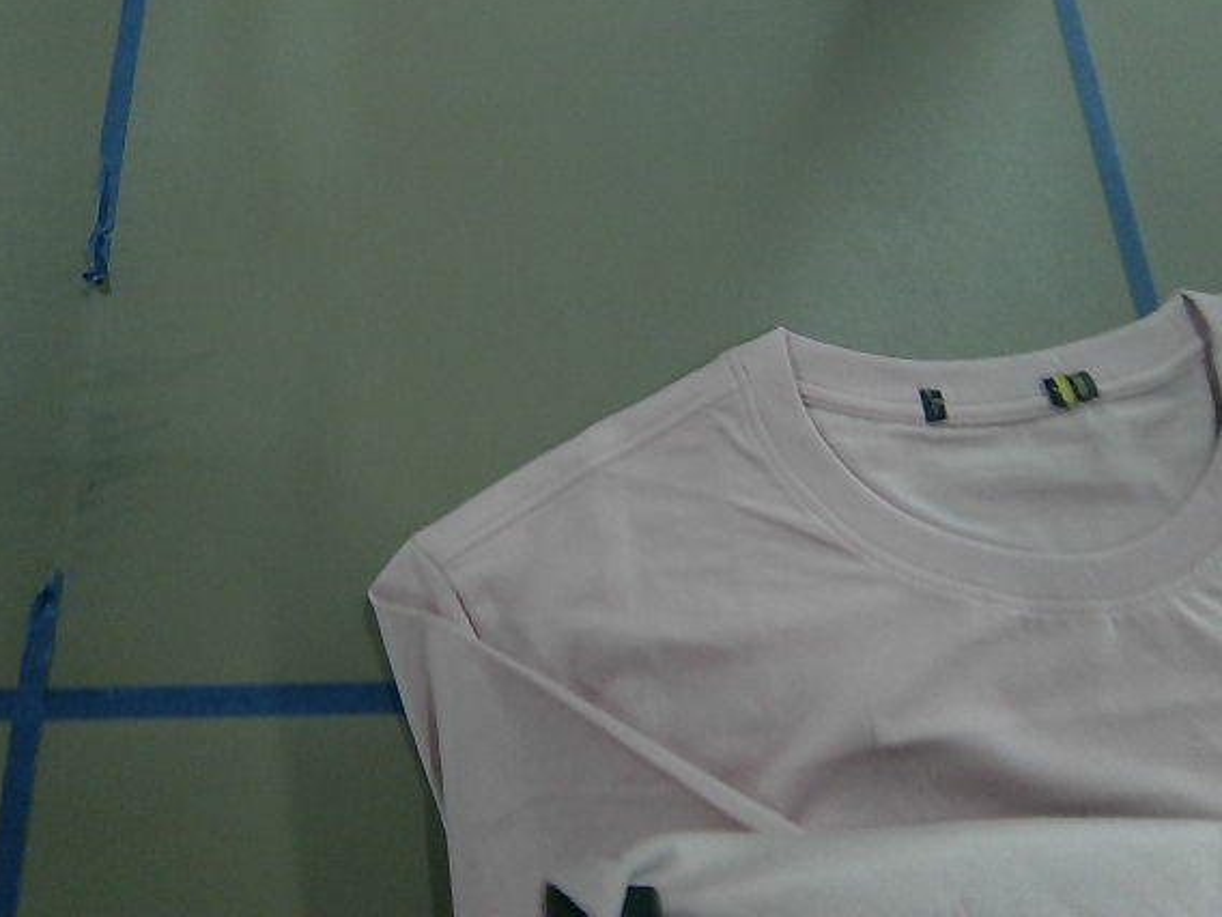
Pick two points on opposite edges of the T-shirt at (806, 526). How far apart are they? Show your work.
Physical size ≈ 17.1 cm
Opposite edges: (779, 328), (849, 828)
Size in pixels = sqrt((849 - 779)^2 + (828 - 328)^2) = 505 px
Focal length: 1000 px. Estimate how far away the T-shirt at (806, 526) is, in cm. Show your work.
Depth = focal length * physical size / size in pixels = 1000 * 17.1 / 505 = 33.9 cm
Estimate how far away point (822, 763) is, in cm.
31.9
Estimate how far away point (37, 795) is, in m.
0.314
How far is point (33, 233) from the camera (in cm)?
38.3
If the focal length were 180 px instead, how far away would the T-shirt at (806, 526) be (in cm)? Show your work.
Depth = focal length * physical size / size in pixels = 180 * 17.1 / 505 = 6.1 cm
